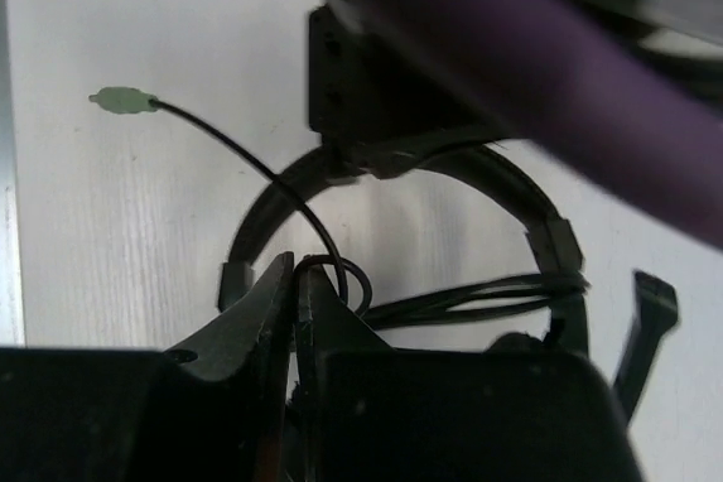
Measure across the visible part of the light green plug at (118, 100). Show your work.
True size ≈ 3.7 cm
Endpoints: (90, 100), (152, 100)
Apparent size = 152 − 90 = 62 px
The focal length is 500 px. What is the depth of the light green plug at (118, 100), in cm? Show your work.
Depth = focal length × true size ÷ apparent size = 500 × 3.7 ÷ 62 = 29.8 cm
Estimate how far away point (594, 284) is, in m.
0.338
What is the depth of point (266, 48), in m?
0.312
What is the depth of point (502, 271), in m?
0.330
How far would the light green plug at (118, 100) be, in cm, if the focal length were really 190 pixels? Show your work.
Depth = focal length × true size ÷ apparent size = 190 × 3.7 ÷ 62 = 11.3 cm
